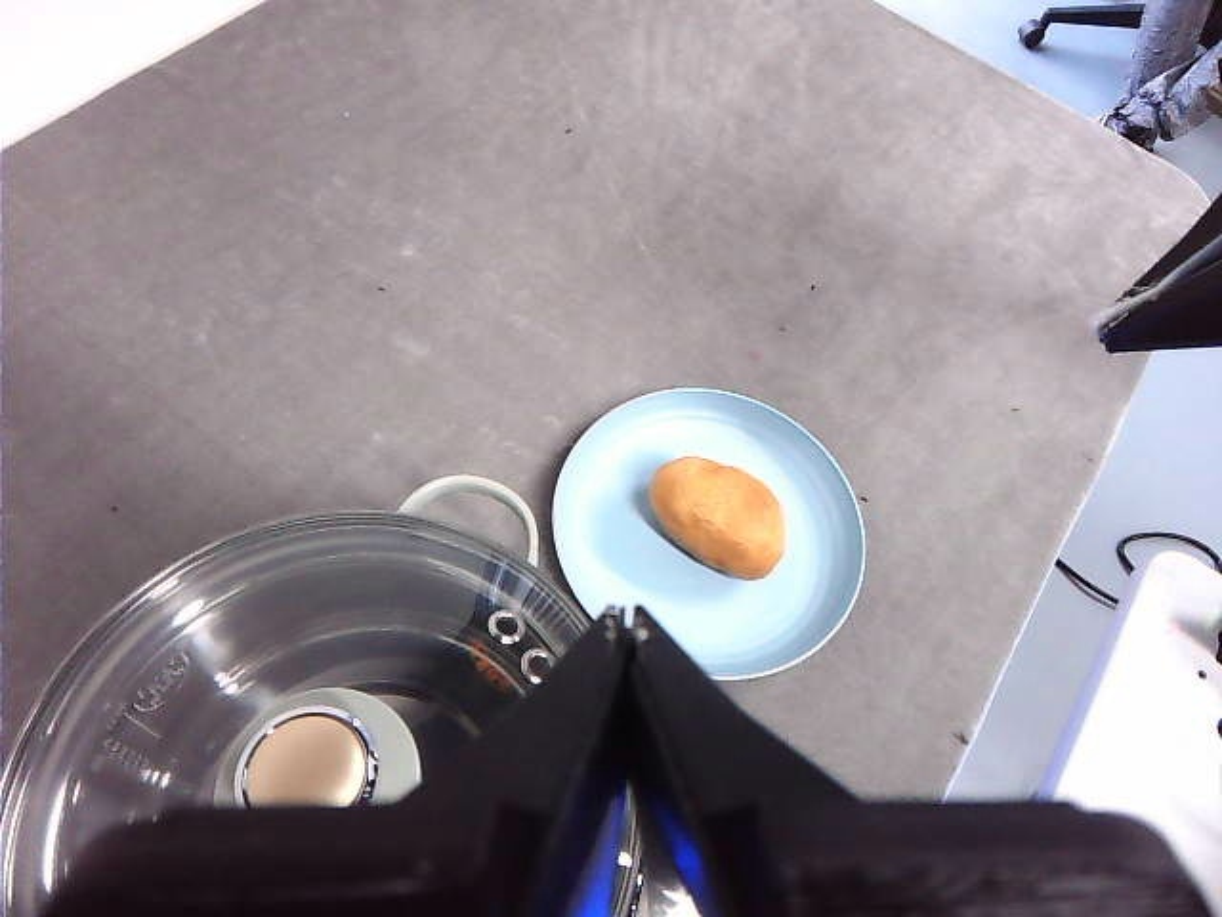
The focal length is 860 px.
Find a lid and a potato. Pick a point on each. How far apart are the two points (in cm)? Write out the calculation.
Lid: pixel (172, 671), depth ≈ 37.0 cm
Potato: pixel (716, 516), depth ≈ 51.1 cm
Offset in the image plane ≈ 25.3 cm
Depth offset = 51.1 − 37.0 = 14.1 cm
Straight-line distance = √(offset in the image plane² + depth offset²) = √(25.3² + 14.1²) = 29.0 cm
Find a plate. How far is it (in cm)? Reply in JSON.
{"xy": [613, 516], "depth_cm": 56.1}
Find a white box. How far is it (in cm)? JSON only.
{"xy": [1165, 725], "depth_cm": 60.0}
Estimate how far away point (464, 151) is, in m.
0.709
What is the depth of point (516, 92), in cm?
75.1
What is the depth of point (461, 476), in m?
0.535
